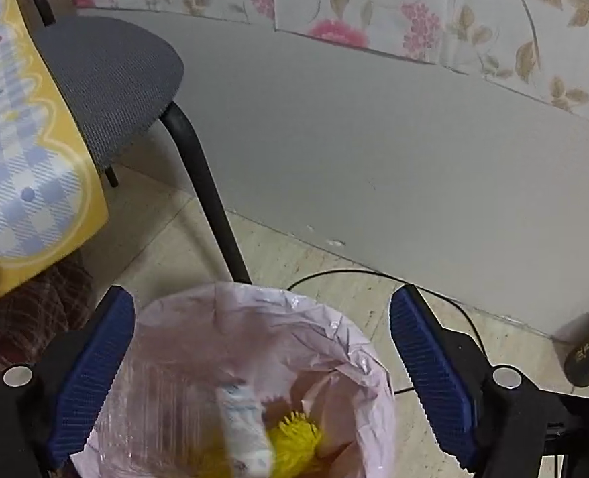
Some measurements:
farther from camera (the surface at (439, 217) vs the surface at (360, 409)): surface at (439, 217)
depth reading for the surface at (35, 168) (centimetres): 23
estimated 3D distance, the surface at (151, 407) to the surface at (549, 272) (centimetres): 57
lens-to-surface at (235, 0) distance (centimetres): 48
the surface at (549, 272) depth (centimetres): 55
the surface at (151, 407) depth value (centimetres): 39
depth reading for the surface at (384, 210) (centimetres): 63
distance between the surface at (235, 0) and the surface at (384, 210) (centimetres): 38
